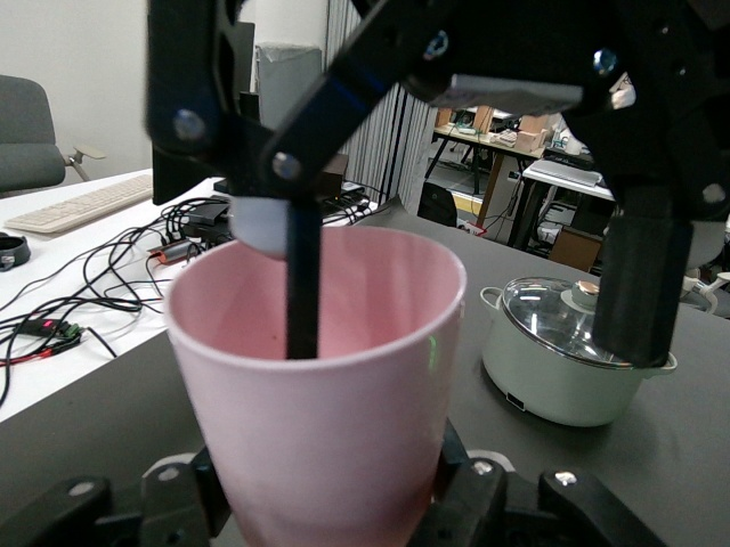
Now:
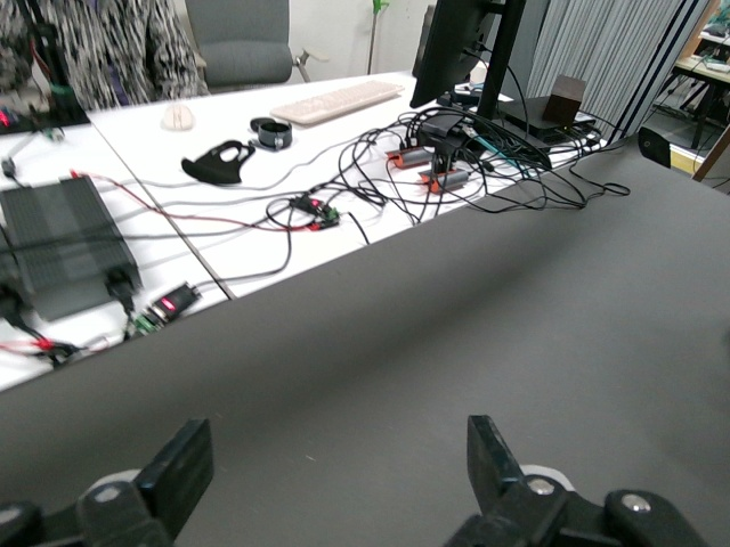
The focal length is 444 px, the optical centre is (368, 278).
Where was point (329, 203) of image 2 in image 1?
[67, 320]
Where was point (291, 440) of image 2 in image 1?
out of view
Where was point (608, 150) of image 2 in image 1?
[378, 213]
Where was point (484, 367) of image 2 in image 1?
hidden
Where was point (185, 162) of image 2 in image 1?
out of view
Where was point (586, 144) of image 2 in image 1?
[357, 210]
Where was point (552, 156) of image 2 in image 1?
[326, 226]
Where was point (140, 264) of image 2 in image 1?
out of view
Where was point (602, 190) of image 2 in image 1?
hidden
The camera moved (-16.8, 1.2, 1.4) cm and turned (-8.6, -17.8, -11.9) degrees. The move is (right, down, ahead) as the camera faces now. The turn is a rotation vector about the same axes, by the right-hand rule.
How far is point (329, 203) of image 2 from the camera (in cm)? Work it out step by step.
In image 1: (67, 320)
Lens distortion: small
Corrected for the turn = (67, 320) rotated by (8.6, 17.8, 11.9) degrees = (241, 210)
Parallax in x = 241 - 329 = -88 px
Pixels from centre = 241 - 368 = -127 px
Depth = (focal length * move right - pixels from centre * move ahead) / parallax = (444 * (-16.8) - (-127) * 1.4) / (-88) = (-7459.2 - (-177.8)) / (-88) = -7281.4 / (-88) = 82.7 cm
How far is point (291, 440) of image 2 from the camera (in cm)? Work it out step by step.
In image 1: out of view, so can't triangulate
Depth: about 46.8 cm
